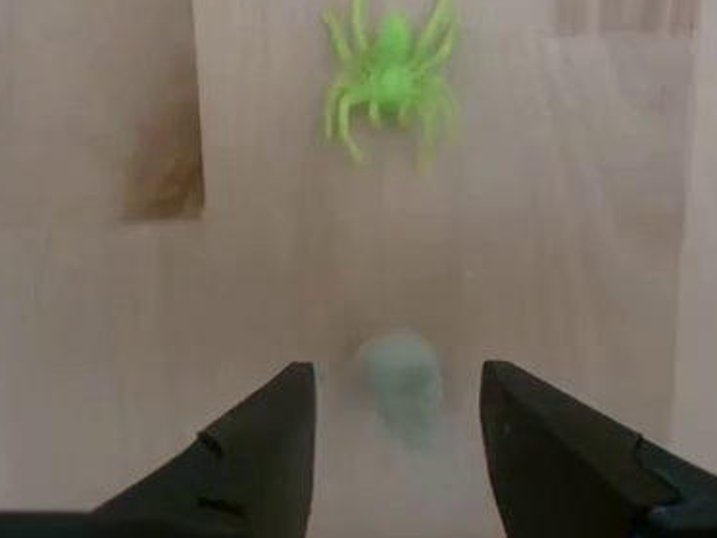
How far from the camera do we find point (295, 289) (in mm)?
126

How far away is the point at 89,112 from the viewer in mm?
118

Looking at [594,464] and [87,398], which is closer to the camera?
[594,464]

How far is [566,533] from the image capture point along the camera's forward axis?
7.4 centimetres

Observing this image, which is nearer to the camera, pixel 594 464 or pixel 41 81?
pixel 594 464

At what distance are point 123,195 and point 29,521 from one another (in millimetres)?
94

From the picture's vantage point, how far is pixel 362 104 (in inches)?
4.72

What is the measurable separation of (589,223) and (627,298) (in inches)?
0.71

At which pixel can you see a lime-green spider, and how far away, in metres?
(389, 64), 0.119 metres

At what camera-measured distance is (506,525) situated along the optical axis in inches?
3.68

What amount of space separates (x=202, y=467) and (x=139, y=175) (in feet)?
0.23

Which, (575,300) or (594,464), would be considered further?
(575,300)

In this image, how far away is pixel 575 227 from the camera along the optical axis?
127 millimetres

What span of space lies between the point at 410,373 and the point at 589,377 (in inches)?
1.49

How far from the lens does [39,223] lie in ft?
0.40

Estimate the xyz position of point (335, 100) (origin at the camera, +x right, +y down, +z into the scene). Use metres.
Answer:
(-0.005, -0.032, 0.120)

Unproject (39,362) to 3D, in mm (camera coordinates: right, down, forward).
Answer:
(-66, 19, 126)

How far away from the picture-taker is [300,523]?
8.7cm
